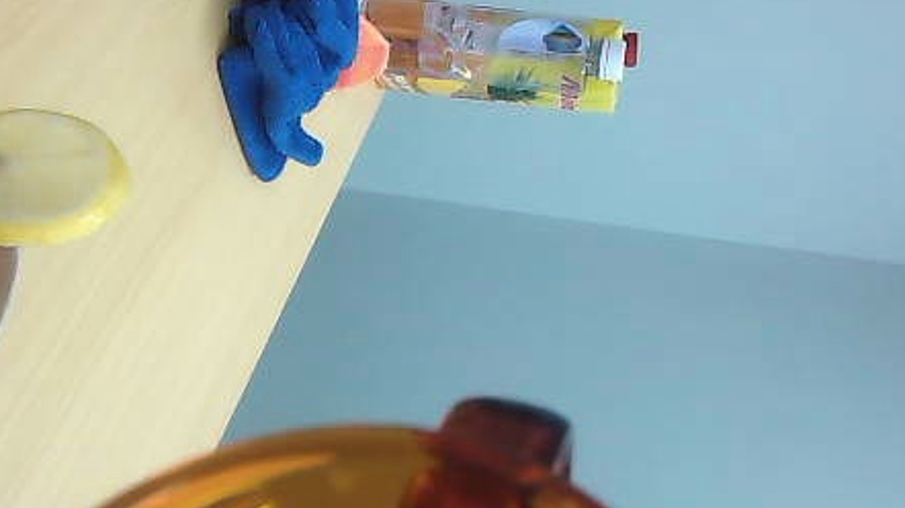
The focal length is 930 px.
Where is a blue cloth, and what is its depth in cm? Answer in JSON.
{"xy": [287, 54], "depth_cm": 56.7}
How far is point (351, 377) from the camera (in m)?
2.12
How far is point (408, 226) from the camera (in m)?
2.48
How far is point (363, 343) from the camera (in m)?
2.20
